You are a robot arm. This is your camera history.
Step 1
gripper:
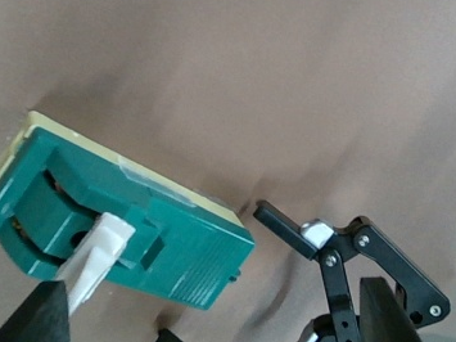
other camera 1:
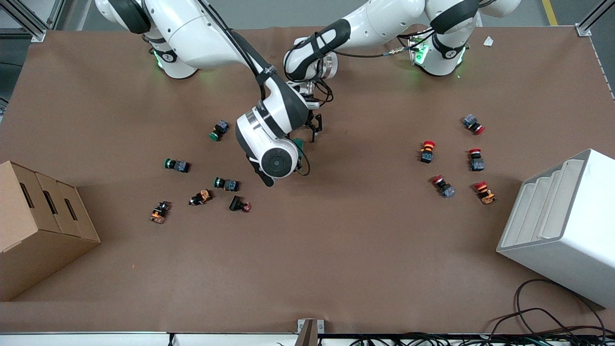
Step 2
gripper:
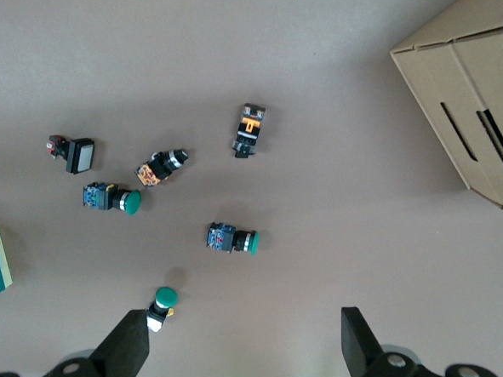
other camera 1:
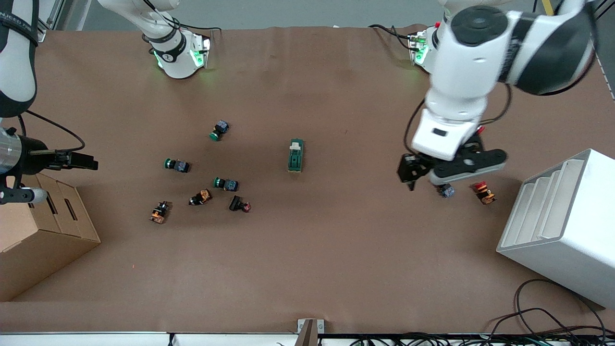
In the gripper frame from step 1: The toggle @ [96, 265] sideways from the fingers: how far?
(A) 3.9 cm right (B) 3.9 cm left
B
